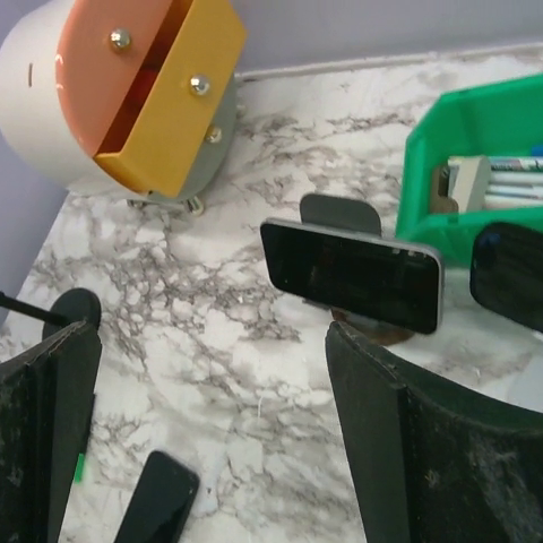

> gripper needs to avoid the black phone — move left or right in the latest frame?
left
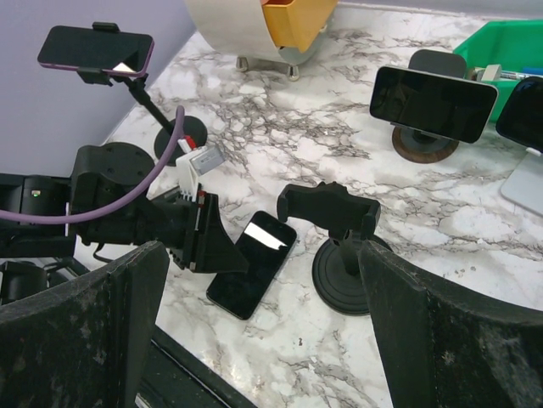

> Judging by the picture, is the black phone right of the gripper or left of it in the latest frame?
left
